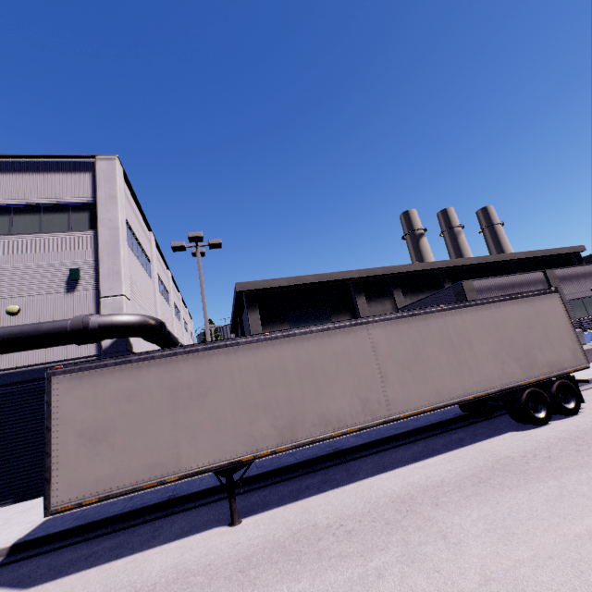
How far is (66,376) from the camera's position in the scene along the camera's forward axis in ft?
21.0

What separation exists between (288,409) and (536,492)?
503cm

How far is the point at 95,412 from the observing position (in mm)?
6336

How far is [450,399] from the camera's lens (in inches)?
328

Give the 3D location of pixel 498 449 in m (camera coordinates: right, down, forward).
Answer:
(5.32, 4.03, 7.79)

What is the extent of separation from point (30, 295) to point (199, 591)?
13.6 m

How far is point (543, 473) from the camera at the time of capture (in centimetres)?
608

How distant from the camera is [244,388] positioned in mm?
7156

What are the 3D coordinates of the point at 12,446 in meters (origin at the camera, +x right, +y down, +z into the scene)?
(-10.90, 5.78, 11.38)

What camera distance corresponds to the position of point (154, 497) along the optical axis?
857 centimetres

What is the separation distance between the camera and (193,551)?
575 cm

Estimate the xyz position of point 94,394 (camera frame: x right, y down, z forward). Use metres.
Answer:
(-4.36, 2.14, 6.42)

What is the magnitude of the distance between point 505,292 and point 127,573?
24942 mm

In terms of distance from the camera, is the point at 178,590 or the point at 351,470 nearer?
the point at 178,590

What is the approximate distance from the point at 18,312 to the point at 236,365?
37.3 feet

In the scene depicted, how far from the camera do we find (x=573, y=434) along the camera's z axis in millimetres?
7773

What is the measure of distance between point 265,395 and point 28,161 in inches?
655

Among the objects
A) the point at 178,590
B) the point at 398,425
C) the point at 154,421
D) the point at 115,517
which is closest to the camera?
the point at 178,590

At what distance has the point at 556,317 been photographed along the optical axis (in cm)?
1010

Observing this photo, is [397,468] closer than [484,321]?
Yes

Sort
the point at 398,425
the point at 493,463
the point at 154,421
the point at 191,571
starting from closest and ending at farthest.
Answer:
the point at 191,571 → the point at 154,421 → the point at 493,463 → the point at 398,425

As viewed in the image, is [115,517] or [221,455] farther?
[115,517]

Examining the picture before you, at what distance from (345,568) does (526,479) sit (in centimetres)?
420
